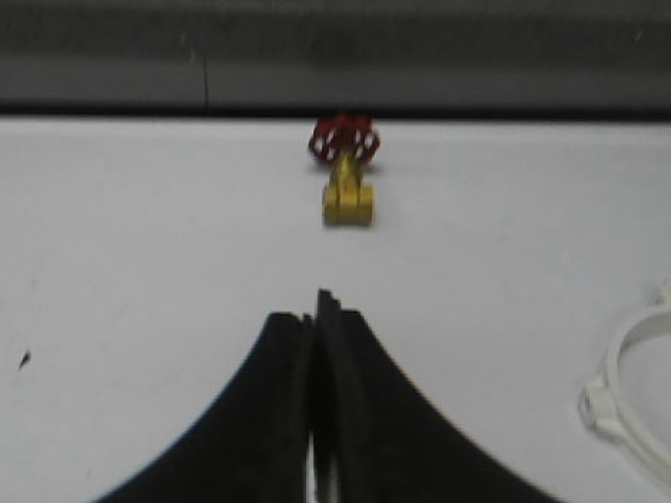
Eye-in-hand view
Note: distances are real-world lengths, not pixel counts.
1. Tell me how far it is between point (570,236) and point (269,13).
In the real scene, point (570,236) and point (269,13) are separated by 0.272 m, point to point.
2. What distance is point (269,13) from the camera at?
From where the picture was taken, point (269,13) is about 0.517 m away.
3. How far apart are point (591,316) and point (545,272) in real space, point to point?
The actual distance between point (591,316) and point (545,272) is close to 0.041 m.
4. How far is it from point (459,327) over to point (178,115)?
The distance from point (459,327) to point (178,115) is 0.303 m.
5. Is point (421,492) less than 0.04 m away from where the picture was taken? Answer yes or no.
no
